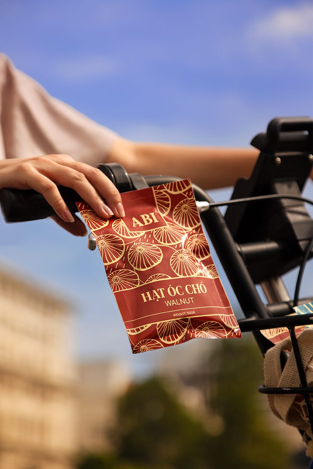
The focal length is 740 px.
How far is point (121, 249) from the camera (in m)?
0.798
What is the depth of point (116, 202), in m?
0.818
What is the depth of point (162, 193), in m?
0.847
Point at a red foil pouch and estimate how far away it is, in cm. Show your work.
Location: (162, 269)
Opposite edges: (130, 192), (191, 338)
Size in pixels = √((191 - 130)² + (338 - 192)²) = 158 px
Real size ≈ 17.0 cm
Distance from the camera = focal length × real size / size in pixels = 740 × 17.0 / 158 = 79.6 cm
